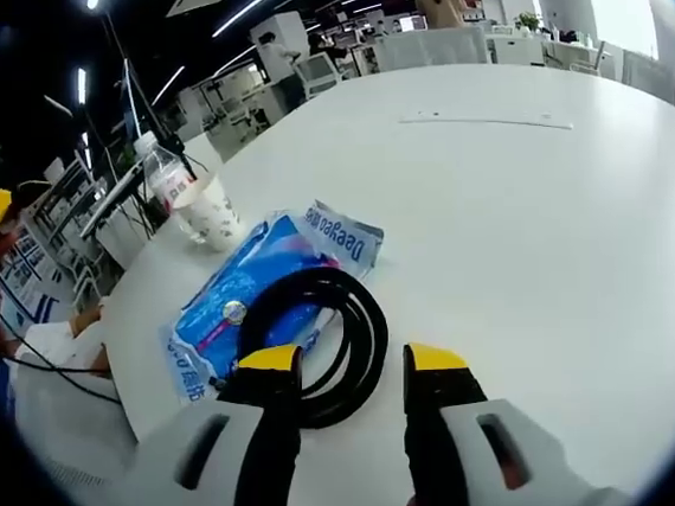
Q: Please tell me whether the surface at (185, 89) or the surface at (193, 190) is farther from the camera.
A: the surface at (185, 89)
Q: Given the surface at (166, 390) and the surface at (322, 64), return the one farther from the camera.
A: the surface at (322, 64)
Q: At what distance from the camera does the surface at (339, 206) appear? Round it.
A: roughly 0.27 m
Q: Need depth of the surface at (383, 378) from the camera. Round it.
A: roughly 0.14 m
